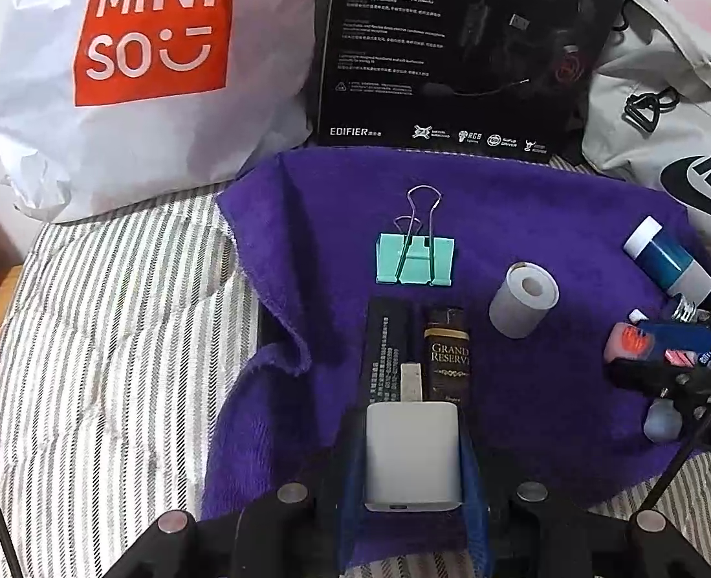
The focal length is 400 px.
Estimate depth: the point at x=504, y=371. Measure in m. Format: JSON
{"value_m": 0.188}
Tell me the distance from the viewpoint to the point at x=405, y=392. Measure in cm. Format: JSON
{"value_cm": 13.0}
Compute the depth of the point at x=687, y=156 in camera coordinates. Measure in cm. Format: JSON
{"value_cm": 23.3}
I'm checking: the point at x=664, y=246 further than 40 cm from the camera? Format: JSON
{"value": false}
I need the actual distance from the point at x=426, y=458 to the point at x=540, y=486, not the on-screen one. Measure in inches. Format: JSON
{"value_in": 1.3}
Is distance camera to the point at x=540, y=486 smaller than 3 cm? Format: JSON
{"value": false}
